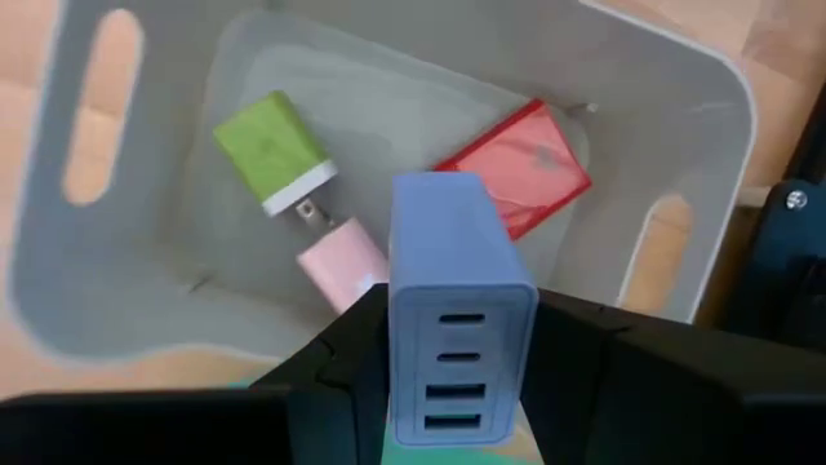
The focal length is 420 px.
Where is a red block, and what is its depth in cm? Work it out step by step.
Location: (519, 168)
Opposite edges: (487, 131), (545, 218)
Apparent size = √((545 − 487)² + (218 − 131)²) = 105 px
Actual size ≈ 4.5 cm
Depth = focal length × actual size / apparent size = 420 × 4.5 / 105 = 18.0 cm
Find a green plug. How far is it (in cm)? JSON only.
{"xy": [274, 150], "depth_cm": 15.7}
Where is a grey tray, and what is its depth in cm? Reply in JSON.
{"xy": [671, 91], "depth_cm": 14.1}
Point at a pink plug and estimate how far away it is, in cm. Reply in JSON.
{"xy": [338, 268], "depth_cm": 15.4}
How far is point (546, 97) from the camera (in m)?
0.19
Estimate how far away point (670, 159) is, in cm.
15.8
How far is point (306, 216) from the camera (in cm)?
18.5
